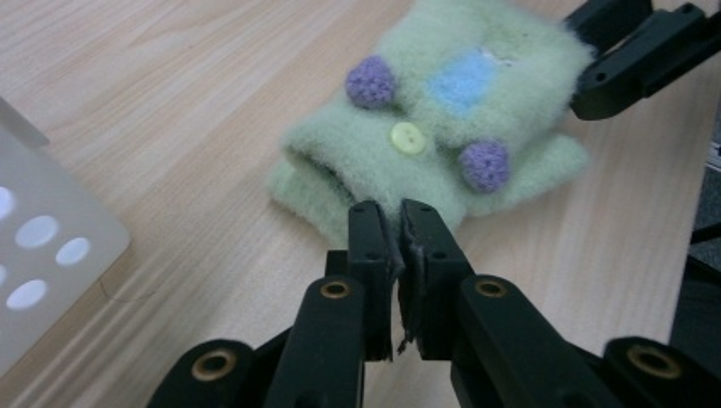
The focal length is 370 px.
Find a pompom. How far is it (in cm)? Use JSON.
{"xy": [369, 80], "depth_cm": 9.7}
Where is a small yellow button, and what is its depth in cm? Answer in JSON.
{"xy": [407, 136], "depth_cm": 9.8}
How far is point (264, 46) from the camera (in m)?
0.19
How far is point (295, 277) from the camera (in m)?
0.13
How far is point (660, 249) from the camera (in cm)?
14.6
